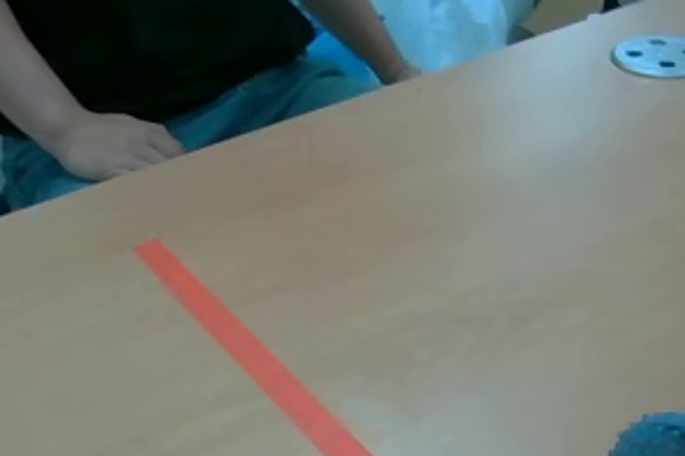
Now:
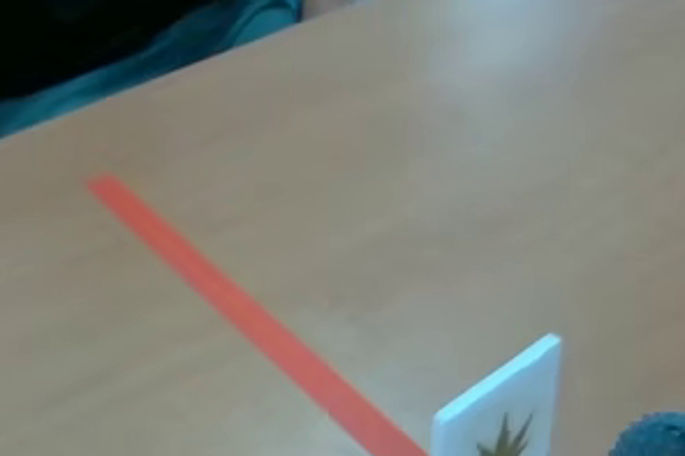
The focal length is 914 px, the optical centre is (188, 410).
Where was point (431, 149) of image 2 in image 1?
[472, 231]
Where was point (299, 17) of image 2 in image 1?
[353, 90]
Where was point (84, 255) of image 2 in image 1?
[128, 317]
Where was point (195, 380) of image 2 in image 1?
[228, 448]
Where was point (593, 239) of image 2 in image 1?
[627, 330]
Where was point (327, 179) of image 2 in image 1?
[368, 255]
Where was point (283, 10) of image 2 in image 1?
[338, 79]
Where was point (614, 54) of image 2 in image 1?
[658, 145]
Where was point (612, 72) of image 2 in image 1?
[655, 164]
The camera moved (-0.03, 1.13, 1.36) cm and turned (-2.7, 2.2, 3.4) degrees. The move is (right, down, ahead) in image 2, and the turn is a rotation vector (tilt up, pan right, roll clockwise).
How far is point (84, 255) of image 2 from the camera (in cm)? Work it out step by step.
In image 1: (128, 317)
Lens distortion: small
Corrected for the turn = (128, 317) rotated by (2.7, -2.2, -3.4) degrees = (85, 278)
Shift in y = 278 - 255 = 23 px
Pixels from centre = 278 - 410 = -132 px
Depth = (focal length * move down - pixels from centre * move ahead) / shift = (914 * 1.13 - (-132) * 1.36) / 23 = (1032.82 - (-179.52)) / 23 = 1212.34 / 23 = 52.7 cm
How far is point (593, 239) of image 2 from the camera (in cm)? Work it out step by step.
In image 1: (627, 330)
Lens distortion: small
Corrected for the turn = (627, 330) rotated by (2.7, -2.2, -3.4) degrees = (580, 264)
Shift in y = 264 - 239 = 25 px
Pixels from centre = 264 - 410 = -146 px
Depth = (focal length * move down - pixels from centre * move ahead) / shift = (914 * 1.13 - (-146) * 1.36) / 25 = (1032.82 - (-198.56)) / 25 = 1231.38 / 25 = 49.3 cm
